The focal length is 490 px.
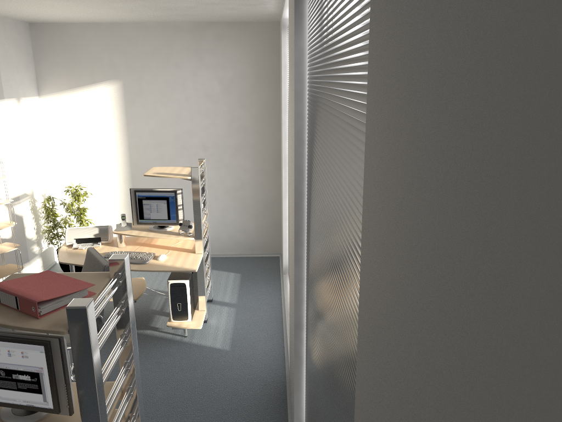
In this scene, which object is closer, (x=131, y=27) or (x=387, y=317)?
(x=387, y=317)

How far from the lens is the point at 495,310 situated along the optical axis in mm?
275

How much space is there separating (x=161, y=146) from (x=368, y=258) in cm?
589

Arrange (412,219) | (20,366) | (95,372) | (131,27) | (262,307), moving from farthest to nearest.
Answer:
1. (131,27)
2. (262,307)
3. (20,366)
4. (95,372)
5. (412,219)

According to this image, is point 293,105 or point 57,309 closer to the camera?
point 57,309

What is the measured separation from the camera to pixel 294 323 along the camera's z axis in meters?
2.94

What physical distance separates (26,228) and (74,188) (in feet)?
2.34

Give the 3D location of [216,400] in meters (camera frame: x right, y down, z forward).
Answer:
(-0.49, 1.42, 3.67)

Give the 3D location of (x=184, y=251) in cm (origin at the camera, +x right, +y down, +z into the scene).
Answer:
(-93, 39, 468)

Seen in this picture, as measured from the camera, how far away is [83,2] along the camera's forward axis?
4.29m

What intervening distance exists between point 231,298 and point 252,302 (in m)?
0.25

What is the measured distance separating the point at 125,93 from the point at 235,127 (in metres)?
1.41

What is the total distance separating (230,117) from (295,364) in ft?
12.7

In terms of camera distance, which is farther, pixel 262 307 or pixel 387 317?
pixel 262 307

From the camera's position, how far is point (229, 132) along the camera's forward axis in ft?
20.3

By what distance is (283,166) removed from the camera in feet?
18.1

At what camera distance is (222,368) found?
4.06 m

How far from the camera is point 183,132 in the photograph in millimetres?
6185

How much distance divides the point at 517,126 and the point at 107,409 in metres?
2.15

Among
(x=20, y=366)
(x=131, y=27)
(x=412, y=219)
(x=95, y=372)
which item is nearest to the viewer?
(x=412, y=219)

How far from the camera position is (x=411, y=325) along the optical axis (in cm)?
44

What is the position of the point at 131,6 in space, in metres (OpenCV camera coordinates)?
(-1.39, -1.90, 4.53)

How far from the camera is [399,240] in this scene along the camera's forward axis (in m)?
0.48
